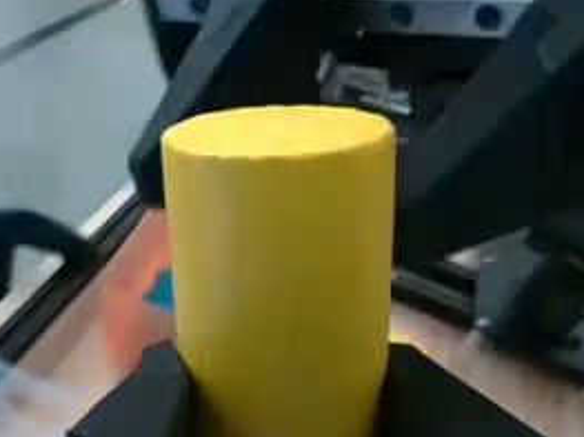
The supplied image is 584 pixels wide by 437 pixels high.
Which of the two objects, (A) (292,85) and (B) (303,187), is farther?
(A) (292,85)

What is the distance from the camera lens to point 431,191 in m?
0.112

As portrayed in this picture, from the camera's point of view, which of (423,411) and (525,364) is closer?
(423,411)

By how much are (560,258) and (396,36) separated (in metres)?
0.495

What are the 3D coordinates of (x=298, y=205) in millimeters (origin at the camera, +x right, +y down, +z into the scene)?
(1, -1, 85)

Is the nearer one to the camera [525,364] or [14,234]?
[14,234]

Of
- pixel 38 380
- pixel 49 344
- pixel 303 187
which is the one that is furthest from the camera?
pixel 49 344

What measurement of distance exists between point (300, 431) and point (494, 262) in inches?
25.13

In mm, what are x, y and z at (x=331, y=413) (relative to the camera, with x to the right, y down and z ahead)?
(5, 26, 95)

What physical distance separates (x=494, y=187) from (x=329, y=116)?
0.104 feet

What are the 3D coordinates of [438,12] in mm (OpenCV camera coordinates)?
(32, -46, 166)

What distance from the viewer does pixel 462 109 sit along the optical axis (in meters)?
0.117

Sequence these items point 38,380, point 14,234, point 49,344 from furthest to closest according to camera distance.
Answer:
point 14,234 > point 49,344 > point 38,380

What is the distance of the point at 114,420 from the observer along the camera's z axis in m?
0.076

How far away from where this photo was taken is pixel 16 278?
56.5 cm

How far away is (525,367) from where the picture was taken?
0.635 m

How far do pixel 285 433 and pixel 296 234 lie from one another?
28mm

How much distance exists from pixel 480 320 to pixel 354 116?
569mm

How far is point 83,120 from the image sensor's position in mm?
2582

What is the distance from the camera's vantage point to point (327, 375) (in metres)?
0.093

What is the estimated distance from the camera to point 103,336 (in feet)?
1.691

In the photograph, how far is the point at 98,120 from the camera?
2.610 m

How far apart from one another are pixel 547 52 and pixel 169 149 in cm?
6.3
